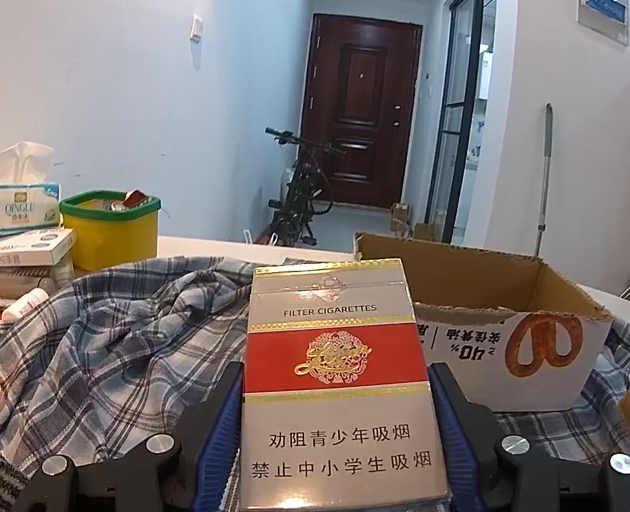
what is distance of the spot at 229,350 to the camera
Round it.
32 centimeters
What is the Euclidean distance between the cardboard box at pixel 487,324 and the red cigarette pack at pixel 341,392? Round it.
18 centimeters
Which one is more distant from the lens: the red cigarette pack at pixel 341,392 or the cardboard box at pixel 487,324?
The cardboard box
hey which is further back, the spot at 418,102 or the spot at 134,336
The spot at 418,102
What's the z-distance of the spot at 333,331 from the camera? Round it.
12 centimeters
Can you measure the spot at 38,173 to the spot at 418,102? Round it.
389 centimeters
